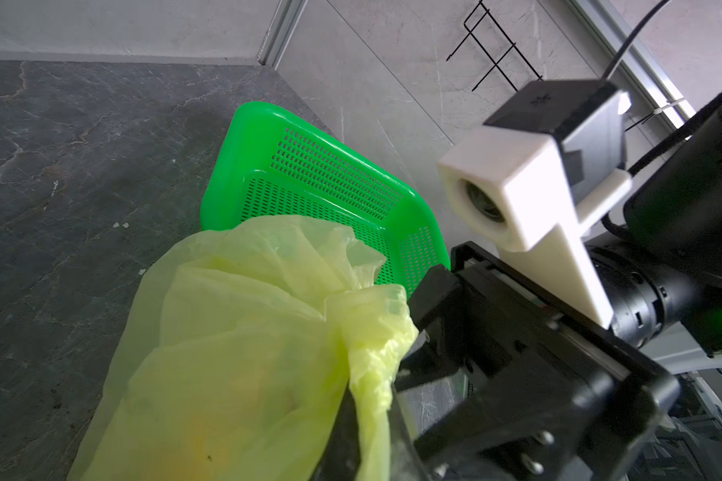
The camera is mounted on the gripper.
Prompt: Give me the fingertip distance to the green plastic basket at x=286, y=169.
Response: 39.6 cm

